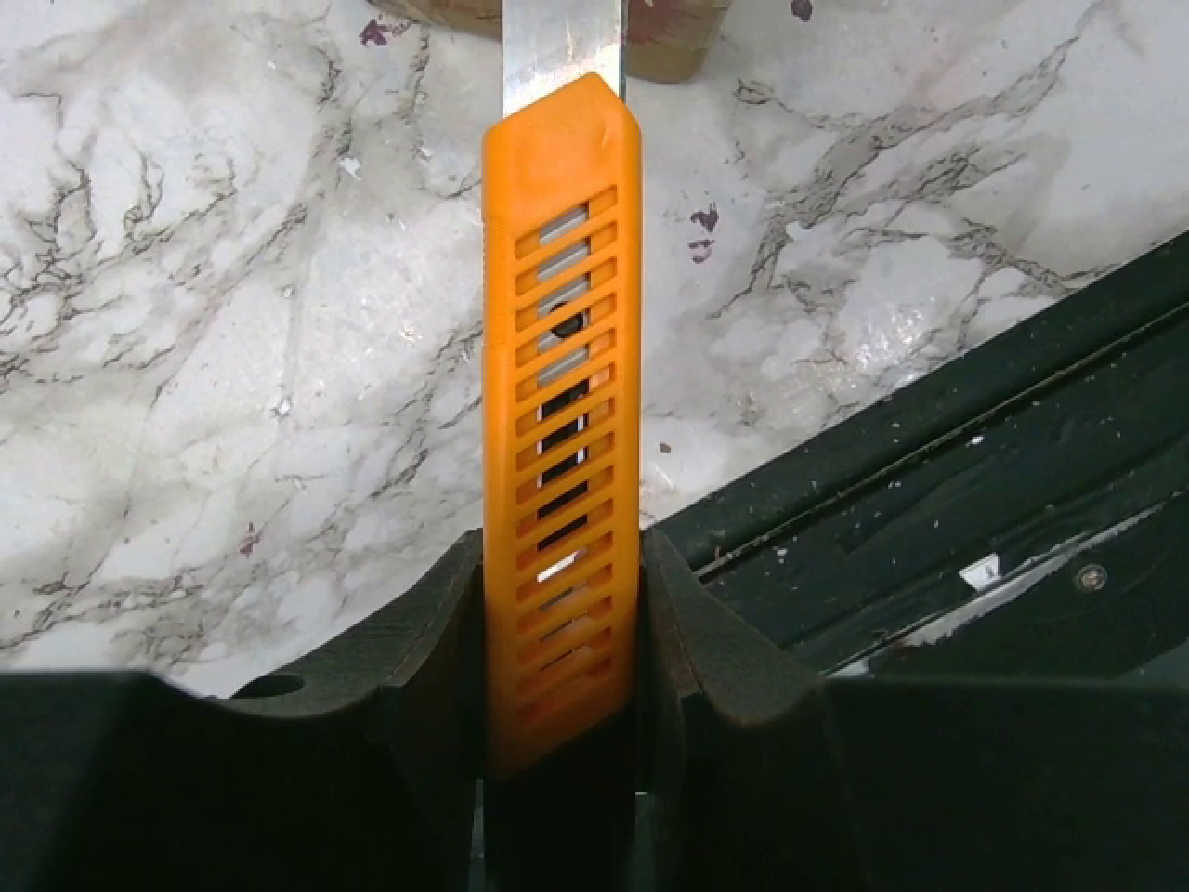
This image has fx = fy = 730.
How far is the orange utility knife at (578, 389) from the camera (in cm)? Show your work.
True size ≈ 2.3 cm
Opposite edges: (483, 389), (640, 389)
Size in the image = 640 - 483 = 157 px
Depth = focal length · true size / size in the image = 730 · 2.3 / 157 = 10.7 cm
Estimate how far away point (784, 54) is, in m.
0.258
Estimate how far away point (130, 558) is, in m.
0.299
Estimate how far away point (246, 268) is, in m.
0.275
